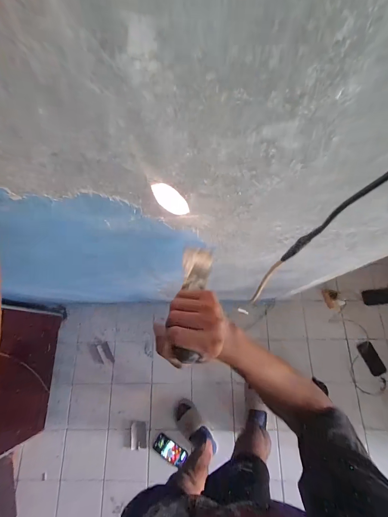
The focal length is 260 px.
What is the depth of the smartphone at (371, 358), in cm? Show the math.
Opposite edges: (361, 341), (381, 375)
True size across the view ≈ 19.9 cm
Apparent size = √((381 - 361)² + (375 - 341)²) = 39 px
Distance = focal length · true size / apparent size = 260 · 19.9 / 39 = 132.7 cm
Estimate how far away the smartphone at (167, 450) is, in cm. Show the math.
Opposite edges: (155, 439), (184, 462)
True size across the view ≈ 18.0 cm
Apparent size = √((184 - 155)² + (462 - 439)²) = 37 px
Distance = focal length · true size / apparent size = 260 · 18.0 / 37 = 126.5 cm
